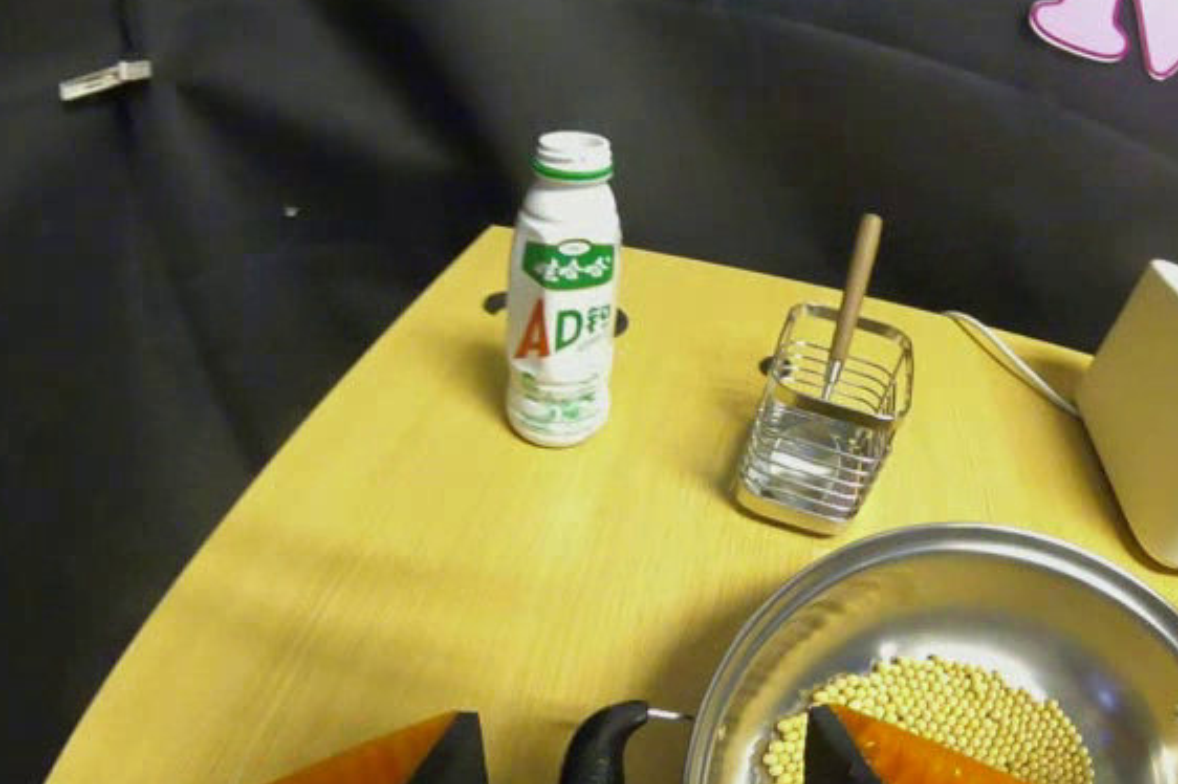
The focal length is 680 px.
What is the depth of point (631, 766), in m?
0.253
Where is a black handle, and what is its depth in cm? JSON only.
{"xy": [594, 764], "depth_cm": 19.0}
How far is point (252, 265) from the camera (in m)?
0.651
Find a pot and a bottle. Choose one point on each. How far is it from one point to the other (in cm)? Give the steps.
Pot: at (986, 596), depth ≈ 29.7 cm
Bottle: at (566, 223), depth ≈ 31.7 cm
Gap across the image ≈ 29.2 cm
Depth gap = 31.7 - 29.7 = 2.0 cm
Distance = √(gap across the image² + depth gap²) = √(29.2² + 2.0²) = 29.3 cm
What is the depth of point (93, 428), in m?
0.512
